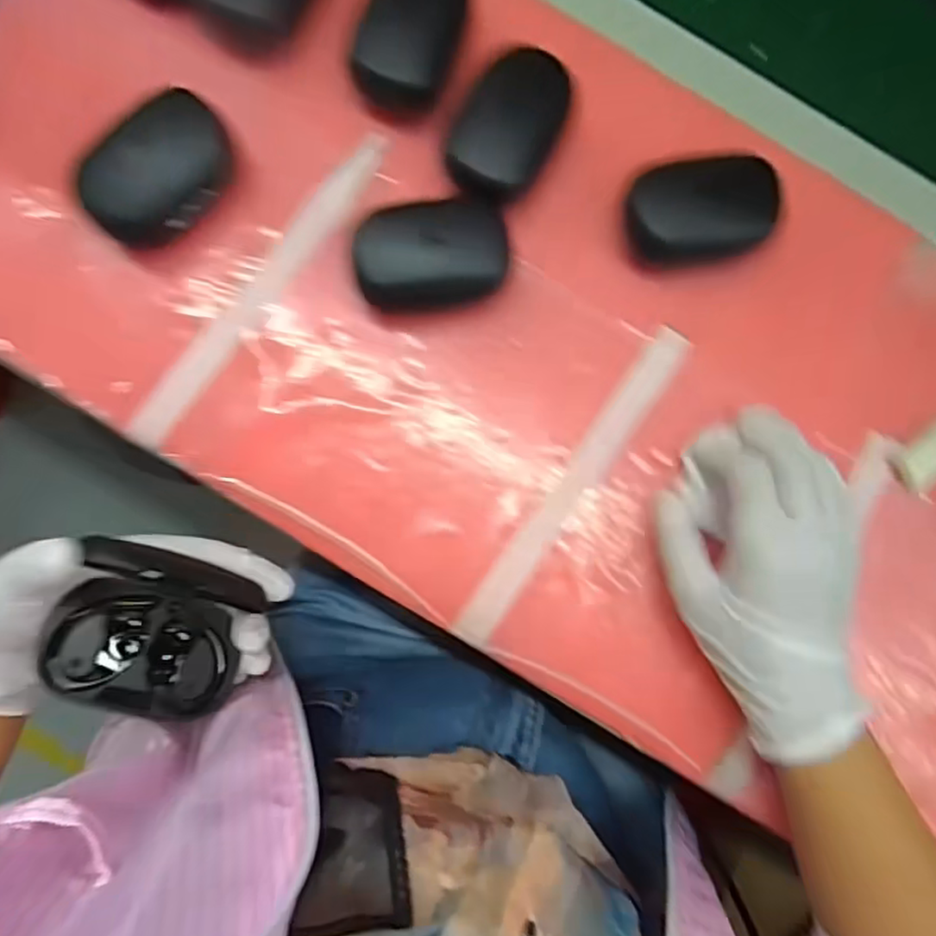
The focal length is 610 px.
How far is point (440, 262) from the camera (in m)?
0.309
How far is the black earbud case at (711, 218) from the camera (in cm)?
33.5
